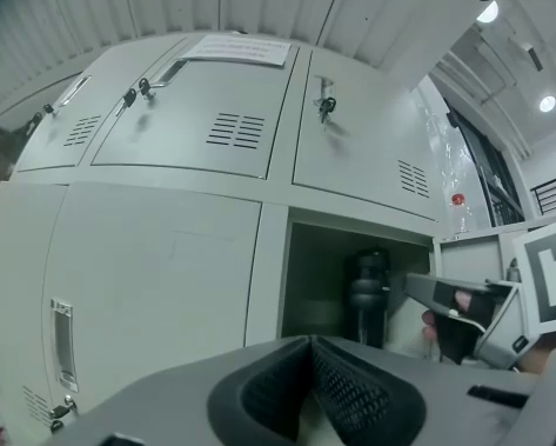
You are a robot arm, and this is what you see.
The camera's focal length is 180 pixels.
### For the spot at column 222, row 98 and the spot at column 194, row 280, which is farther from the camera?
the spot at column 222, row 98

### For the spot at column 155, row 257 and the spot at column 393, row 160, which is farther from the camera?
the spot at column 393, row 160

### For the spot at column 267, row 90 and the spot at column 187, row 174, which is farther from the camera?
the spot at column 267, row 90

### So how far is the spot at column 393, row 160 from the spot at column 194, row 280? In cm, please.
33.9 cm

